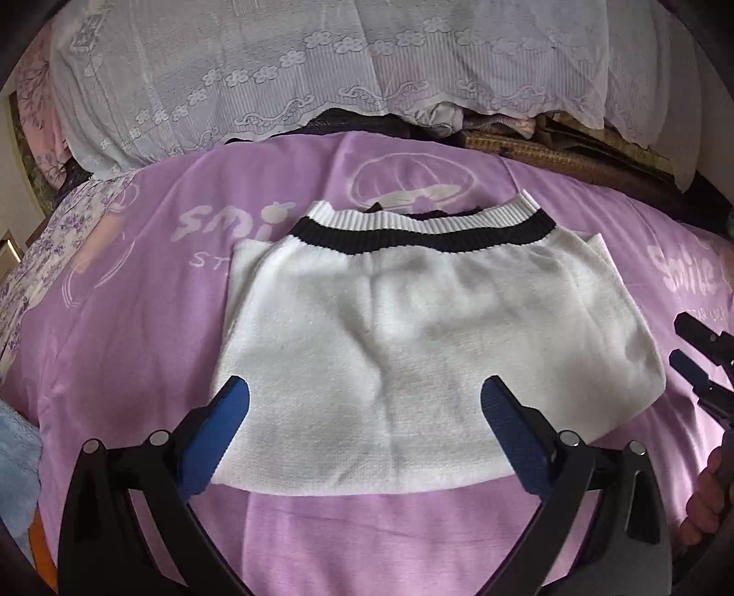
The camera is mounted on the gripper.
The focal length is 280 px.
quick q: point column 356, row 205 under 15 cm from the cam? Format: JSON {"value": false}
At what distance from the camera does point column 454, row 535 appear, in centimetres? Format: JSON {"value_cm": 9.6}
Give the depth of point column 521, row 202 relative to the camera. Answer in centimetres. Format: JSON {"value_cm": 25.3}
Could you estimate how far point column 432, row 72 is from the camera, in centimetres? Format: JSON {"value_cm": 36.8}
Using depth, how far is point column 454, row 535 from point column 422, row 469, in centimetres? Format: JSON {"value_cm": 4.2}
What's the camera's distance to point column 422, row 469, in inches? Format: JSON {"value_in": 5.0}
